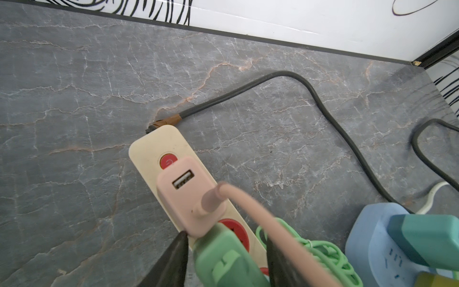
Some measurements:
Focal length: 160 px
Prompt: Which gripper side, right or left, should face the cream plastic power strip seen at [159, 144] for a sideways push, as the camera sees it?
Response: left

Prompt: Is `depth(the mint-green plastic adapter seen at [223, 263]) - depth(the cream plastic power strip seen at [159, 144])` negative or positive?
Response: negative

